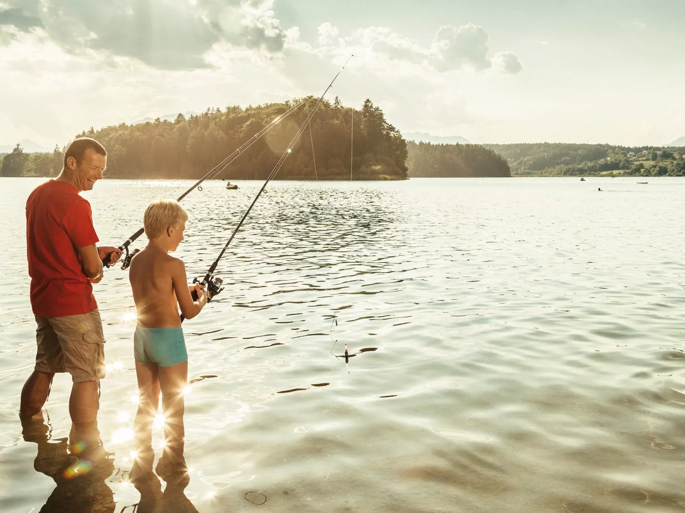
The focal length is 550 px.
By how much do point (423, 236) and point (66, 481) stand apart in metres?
25.1

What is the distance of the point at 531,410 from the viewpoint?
7076mm

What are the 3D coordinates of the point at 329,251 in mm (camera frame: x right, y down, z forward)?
(-571, -190, 23183)

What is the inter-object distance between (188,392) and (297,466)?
2659 mm

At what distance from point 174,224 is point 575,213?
158 ft

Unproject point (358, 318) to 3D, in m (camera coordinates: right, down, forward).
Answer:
(0.34, 1.36, 11.97)

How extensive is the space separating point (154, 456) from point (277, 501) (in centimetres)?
156

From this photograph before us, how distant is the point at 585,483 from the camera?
5.27 metres

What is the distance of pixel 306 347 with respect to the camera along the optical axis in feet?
32.4

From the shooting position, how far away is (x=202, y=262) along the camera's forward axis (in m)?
20.1

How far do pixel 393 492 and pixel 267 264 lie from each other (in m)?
15.5

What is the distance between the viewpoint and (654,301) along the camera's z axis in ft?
44.9

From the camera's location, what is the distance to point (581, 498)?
501cm

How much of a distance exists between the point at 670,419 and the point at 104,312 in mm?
11027

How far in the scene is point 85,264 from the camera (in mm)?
5474

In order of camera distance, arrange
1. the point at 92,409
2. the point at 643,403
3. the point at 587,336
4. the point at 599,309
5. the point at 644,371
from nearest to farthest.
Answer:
the point at 92,409 → the point at 643,403 → the point at 644,371 → the point at 587,336 → the point at 599,309

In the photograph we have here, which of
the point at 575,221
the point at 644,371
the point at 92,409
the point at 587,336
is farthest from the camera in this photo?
the point at 575,221

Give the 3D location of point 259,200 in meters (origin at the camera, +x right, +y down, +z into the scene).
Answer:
(-9.99, -6.75, 66.22)

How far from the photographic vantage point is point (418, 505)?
4.86 m

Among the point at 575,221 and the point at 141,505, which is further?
the point at 575,221

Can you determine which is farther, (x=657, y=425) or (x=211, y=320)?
(x=211, y=320)

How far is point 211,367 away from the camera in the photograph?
8760 mm

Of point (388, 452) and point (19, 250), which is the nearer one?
point (388, 452)
